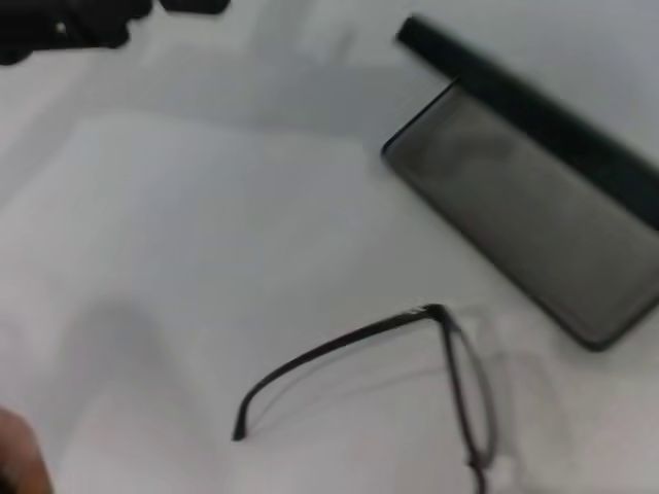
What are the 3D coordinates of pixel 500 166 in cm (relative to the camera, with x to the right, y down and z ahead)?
(8.6, -4.3, 32.7)

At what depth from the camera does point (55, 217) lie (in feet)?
1.508

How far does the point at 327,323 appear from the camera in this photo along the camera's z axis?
332mm

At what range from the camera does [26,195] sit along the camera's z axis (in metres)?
0.485

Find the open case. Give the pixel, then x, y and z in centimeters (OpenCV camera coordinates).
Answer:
[526,217], at (9.4, -1.5, 30.9)

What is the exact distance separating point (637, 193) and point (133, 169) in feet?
1.092

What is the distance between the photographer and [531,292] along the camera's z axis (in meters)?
0.295

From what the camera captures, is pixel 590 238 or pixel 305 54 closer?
pixel 590 238

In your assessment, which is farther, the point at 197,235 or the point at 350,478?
the point at 197,235

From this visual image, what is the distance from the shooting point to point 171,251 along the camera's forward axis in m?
0.398

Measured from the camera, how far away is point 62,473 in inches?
14.32

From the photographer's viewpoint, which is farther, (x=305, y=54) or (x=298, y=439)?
(x=305, y=54)

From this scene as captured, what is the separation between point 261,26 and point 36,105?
218 millimetres

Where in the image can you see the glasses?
(454,391)

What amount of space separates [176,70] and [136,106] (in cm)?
4.1

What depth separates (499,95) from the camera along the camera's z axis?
0.889ft

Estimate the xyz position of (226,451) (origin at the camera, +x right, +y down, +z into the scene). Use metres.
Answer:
(-0.058, 0.106, 0.327)

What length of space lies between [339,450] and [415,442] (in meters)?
0.038

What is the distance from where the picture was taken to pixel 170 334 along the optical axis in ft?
1.219
